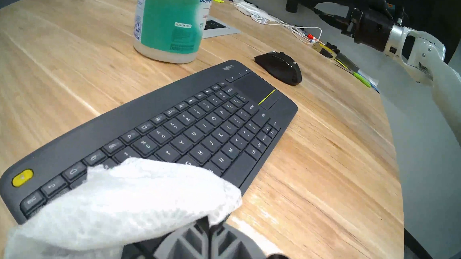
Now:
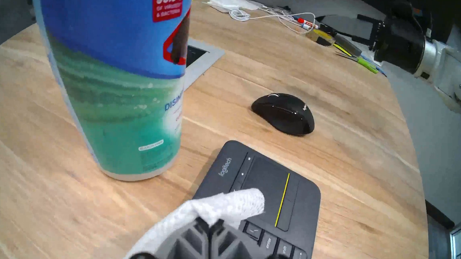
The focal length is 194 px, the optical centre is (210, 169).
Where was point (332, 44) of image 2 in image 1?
[333, 57]
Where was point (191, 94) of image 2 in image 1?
[210, 41]
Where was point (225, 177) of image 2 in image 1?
[226, 71]
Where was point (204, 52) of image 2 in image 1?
[225, 27]
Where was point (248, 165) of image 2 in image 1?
[245, 73]
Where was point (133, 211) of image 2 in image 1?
[155, 73]
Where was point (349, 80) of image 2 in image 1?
[341, 79]
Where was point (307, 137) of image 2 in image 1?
[294, 87]
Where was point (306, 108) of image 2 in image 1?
[296, 64]
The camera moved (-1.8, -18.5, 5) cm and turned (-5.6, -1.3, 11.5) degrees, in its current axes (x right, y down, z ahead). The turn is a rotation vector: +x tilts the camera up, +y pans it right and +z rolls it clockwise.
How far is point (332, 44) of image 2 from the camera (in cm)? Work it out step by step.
Same point in image 1: (333, 57)
Lens distortion: too large to triangulate
Depth by eye ≈ 63.3 cm
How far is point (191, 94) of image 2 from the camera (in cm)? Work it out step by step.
Same point in image 1: (210, 41)
Lens distortion: too large to triangulate
Depth by eye ≈ 32.1 cm
